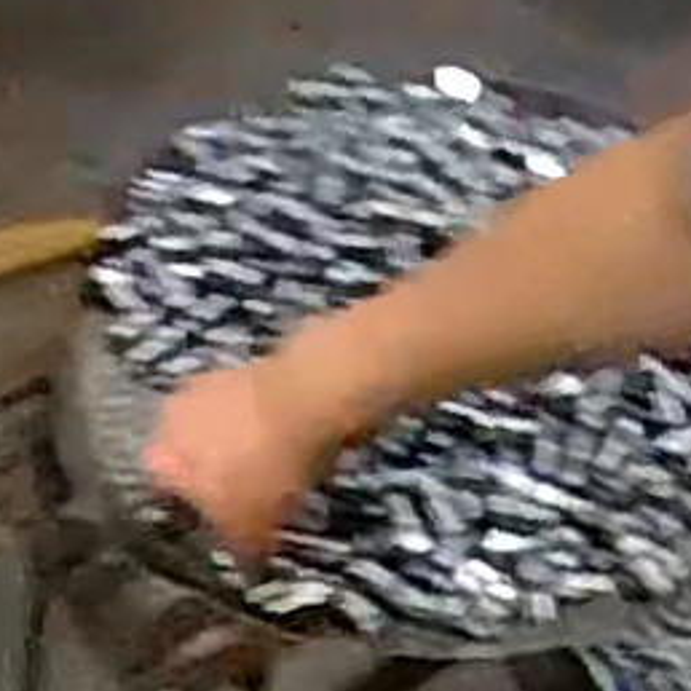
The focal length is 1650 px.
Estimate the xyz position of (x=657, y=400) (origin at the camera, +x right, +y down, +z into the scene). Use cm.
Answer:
(15.0, 2.6, 78.7)

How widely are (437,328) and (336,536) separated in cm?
17.2

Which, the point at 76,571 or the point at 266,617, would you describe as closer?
the point at 266,617

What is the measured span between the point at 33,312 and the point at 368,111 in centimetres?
99.6

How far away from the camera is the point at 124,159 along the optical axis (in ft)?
7.606

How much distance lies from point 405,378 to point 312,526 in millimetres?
146

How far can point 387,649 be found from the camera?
735 millimetres

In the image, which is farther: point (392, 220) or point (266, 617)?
point (392, 220)

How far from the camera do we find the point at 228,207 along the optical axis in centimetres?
88.0

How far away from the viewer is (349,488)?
75.8 cm

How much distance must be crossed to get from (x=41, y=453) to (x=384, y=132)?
249 millimetres

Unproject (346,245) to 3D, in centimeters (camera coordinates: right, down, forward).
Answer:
(0.1, -4.9, 81.7)

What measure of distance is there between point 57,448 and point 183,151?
0.193 m

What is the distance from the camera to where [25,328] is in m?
1.839

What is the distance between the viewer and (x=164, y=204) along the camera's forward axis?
2.955ft

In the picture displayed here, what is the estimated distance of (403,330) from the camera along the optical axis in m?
0.624

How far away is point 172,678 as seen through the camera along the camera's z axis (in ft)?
2.512

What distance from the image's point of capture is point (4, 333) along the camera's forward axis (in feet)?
6.044

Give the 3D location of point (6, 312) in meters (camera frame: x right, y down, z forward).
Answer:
(-0.377, -0.037, 1.856)

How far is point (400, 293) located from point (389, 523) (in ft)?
0.529
